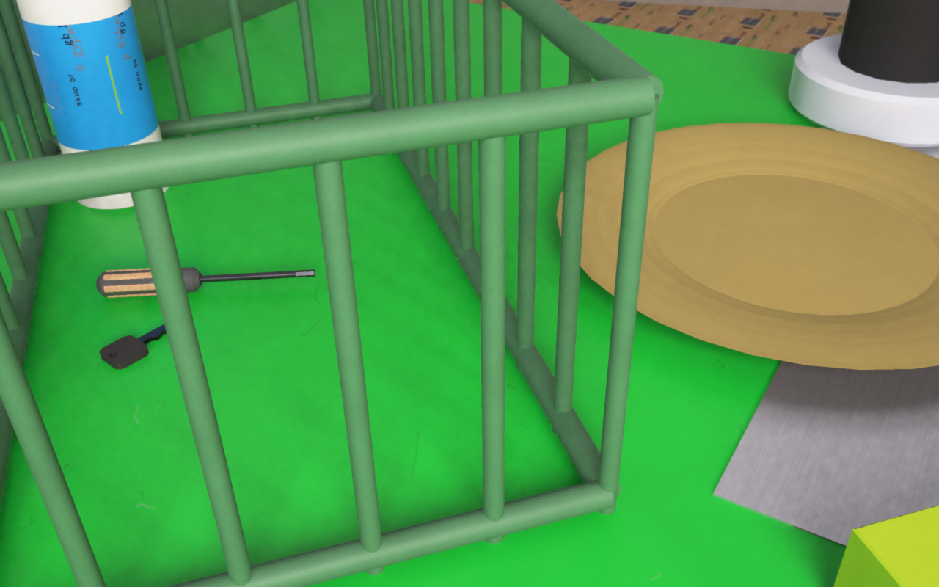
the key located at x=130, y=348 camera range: 437 millimetres
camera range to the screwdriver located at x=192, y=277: 474 millimetres
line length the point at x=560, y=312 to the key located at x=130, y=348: 218 millimetres
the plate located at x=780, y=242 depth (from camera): 505 millimetres
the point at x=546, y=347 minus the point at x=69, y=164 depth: 221 millimetres
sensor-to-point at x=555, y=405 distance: 379 millimetres
